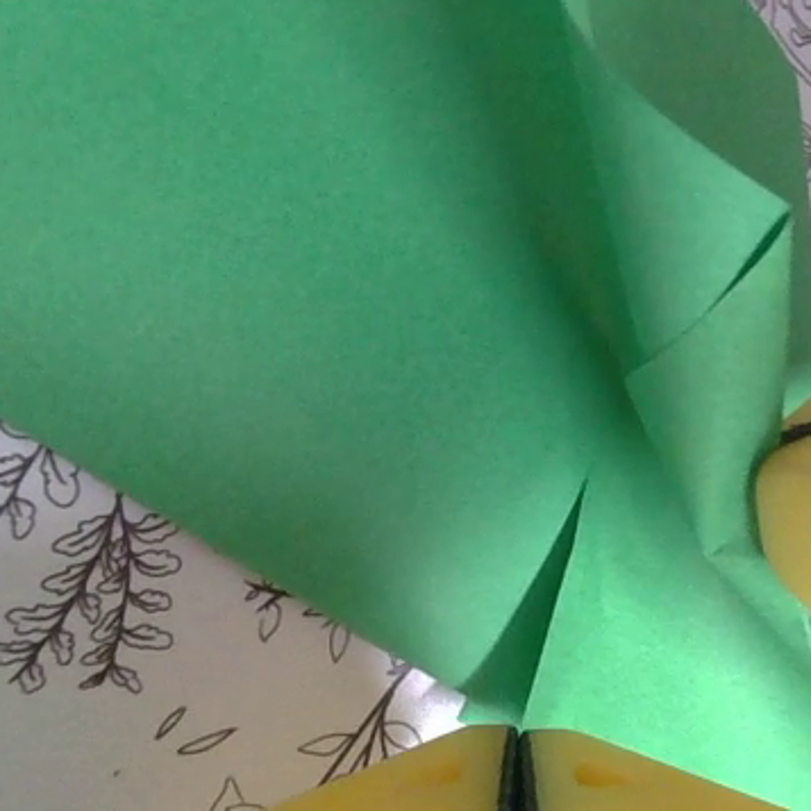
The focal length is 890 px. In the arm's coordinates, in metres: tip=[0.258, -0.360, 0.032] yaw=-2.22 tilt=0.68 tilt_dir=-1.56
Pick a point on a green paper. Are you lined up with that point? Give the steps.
Green paper: pixel (269, 239)
Spot straight below the gripper: (454, 726)
Gap right in the picture ≈ -0.022 m
Gap up in the picture ≈ 0.055 m
Picture right, in the arm's axes = (cos(yaw), sin(yaw)) = (cos(-2.22), sin(-2.22)) = (-0.605, -0.797)
Picture up, in the arm's axes = (-sin(yaw), cos(yaw)) = (0.797, -0.605)
Move = gap right * picture right + gap up * picture up = -0.022 * (-0.605, -0.797) + 0.055 * (0.797, -0.605) = (0.057, -0.016) m
Target = tip + move = (0.258, -0.360) + (0.057, -0.016) = (0.315, -0.376) m
Length of the move = sqrt(0.057^2 + (-0.016)^2) = 0.059 m
Lined up (within 0.02 m)? 0.059 >= 0.02, so no
